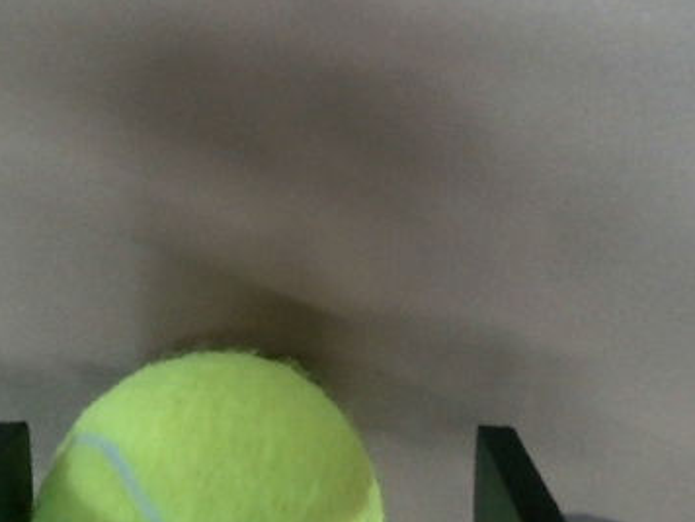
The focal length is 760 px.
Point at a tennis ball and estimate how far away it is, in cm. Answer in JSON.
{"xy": [209, 507], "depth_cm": 12.0}
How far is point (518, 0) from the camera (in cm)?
14.3
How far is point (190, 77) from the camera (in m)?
0.151
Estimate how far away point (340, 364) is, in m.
0.171
